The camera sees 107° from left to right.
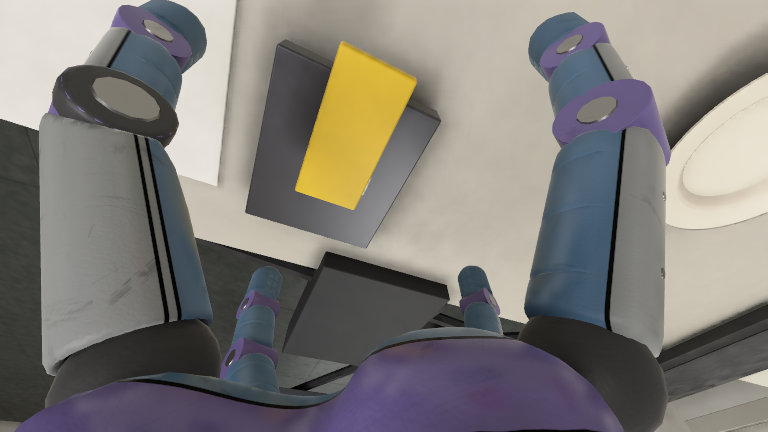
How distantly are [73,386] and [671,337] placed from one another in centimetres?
77.4

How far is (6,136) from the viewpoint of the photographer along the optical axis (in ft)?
3.431

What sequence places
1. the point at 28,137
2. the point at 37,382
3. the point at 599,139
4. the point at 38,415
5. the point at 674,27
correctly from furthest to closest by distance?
the point at 37,382 > the point at 28,137 > the point at 674,27 > the point at 599,139 > the point at 38,415

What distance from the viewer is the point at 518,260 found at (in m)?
0.379

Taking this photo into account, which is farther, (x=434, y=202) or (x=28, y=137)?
(x=28, y=137)

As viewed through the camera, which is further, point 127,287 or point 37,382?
point 37,382

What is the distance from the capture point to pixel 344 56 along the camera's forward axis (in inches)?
6.45

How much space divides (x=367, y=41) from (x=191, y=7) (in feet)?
0.404

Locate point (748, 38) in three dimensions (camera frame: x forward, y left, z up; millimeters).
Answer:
(220, -281, 137)

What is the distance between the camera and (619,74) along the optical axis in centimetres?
7.7

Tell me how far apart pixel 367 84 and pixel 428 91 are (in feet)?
0.280

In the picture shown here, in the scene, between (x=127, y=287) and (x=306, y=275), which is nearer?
(x=127, y=287)

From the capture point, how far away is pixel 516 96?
0.244 meters

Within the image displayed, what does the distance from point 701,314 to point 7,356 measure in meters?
3.771

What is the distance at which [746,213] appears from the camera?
30.3 centimetres

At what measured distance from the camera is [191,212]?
31.6cm

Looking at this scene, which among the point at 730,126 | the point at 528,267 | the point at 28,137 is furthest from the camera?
the point at 28,137

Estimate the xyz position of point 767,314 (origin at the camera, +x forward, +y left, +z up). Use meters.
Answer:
(0.447, -0.599, -0.154)

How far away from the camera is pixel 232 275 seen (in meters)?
1.571

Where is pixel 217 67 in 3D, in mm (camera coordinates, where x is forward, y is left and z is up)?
(223, 130, 116)

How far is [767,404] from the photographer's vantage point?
1.056 metres
